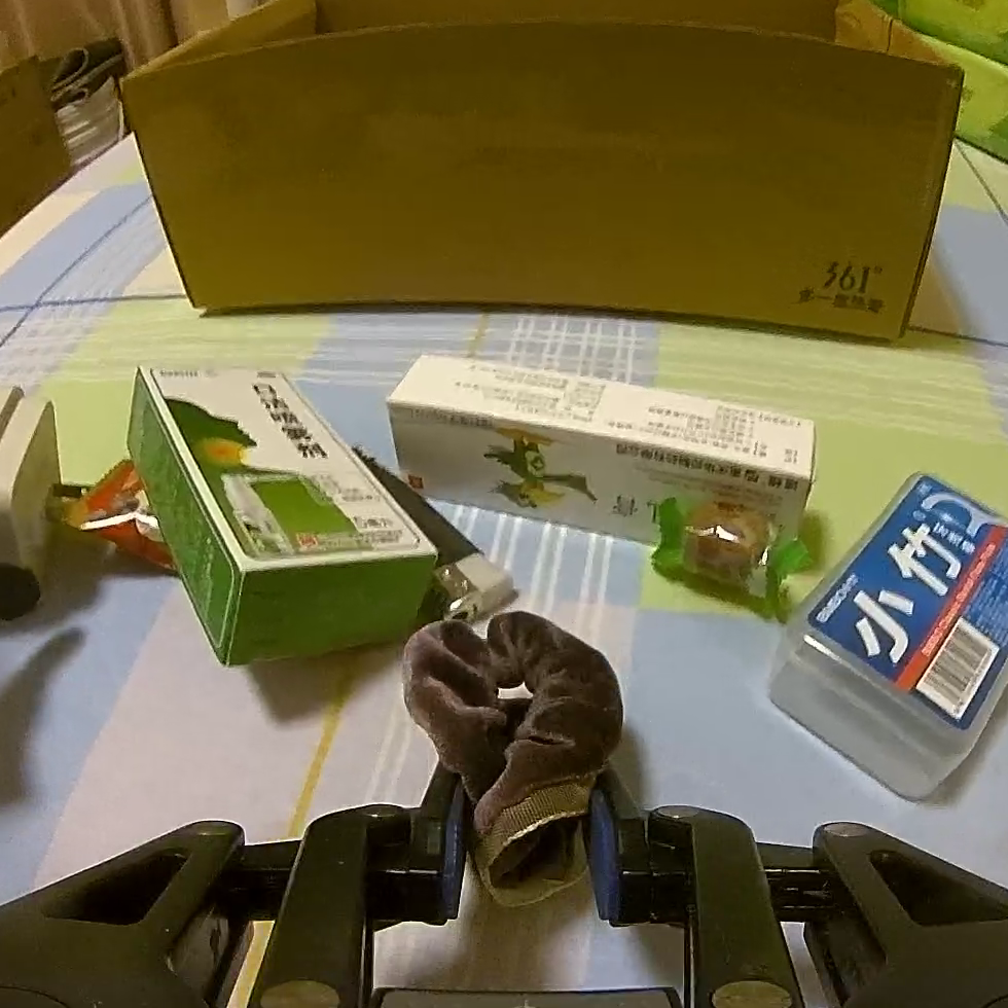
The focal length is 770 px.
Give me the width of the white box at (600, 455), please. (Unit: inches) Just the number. 1.8
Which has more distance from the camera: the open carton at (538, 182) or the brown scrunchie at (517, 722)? open carton
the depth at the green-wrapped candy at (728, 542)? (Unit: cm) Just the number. 19.8
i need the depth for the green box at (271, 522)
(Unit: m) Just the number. 0.182
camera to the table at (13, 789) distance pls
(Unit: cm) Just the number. 18.4
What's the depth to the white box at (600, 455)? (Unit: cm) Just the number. 21.2
